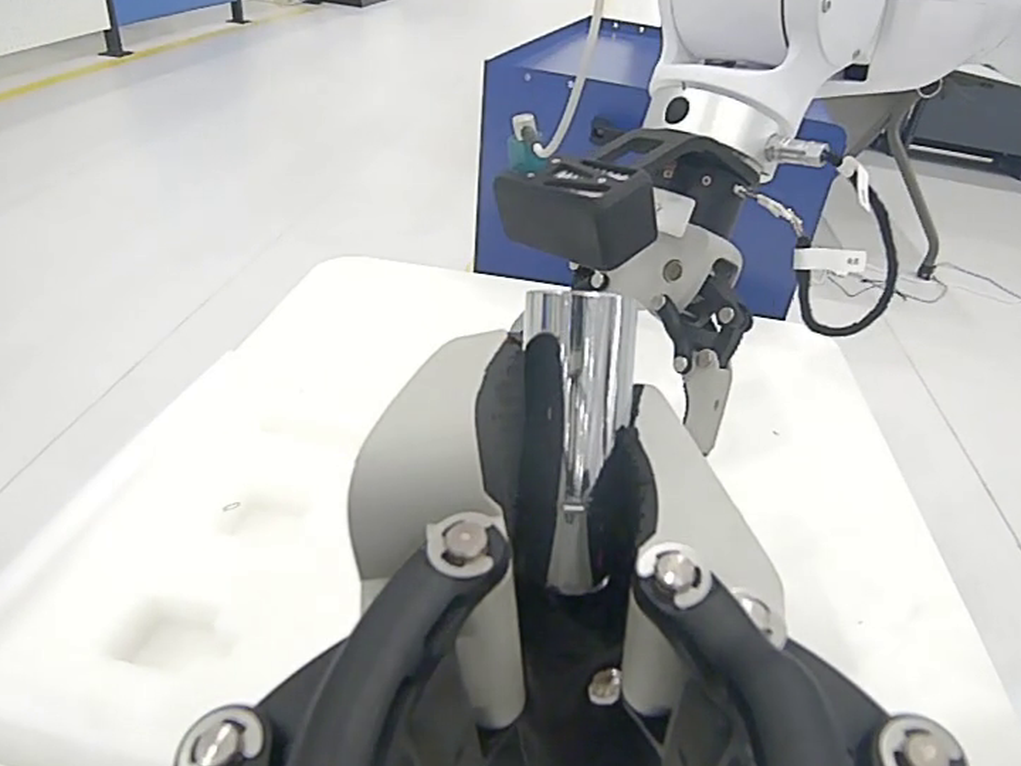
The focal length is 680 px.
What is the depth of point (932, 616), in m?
0.453
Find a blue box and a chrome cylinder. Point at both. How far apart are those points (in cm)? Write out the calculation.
Blue box: at (532, 78), depth ≈ 75.0 cm
Chrome cylinder: at (589, 324), depth ≈ 11.4 cm
Offset across the image ≈ 34.9 cm
Depth offset = 75.0 - 11.4 = 63.6 cm
Distance = √(offset across the image² + depth offset²) = √(34.9² + 63.6²) = 72.5 cm
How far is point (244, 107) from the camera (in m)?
3.183
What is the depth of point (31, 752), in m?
0.289
